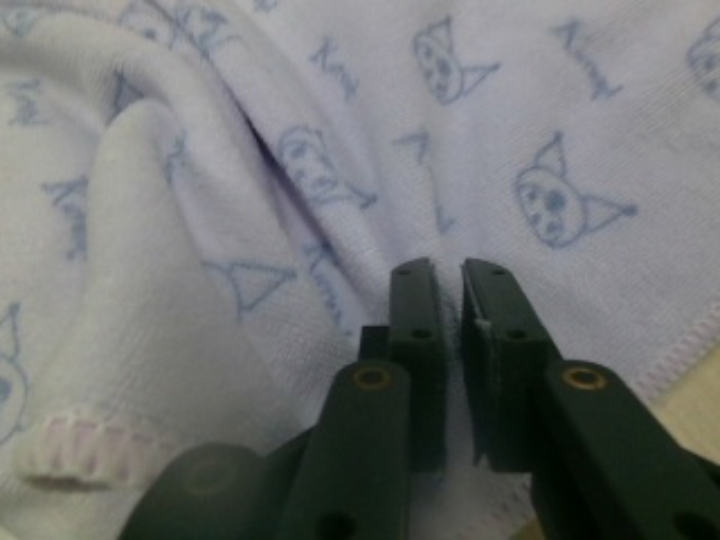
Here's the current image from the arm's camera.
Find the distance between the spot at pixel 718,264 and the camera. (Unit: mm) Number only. 101
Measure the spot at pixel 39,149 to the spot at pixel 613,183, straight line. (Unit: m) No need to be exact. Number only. 0.16
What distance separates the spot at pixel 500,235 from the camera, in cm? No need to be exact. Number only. 11
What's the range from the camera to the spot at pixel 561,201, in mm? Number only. 114
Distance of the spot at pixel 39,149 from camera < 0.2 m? Yes.
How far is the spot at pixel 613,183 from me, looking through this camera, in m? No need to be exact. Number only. 0.12
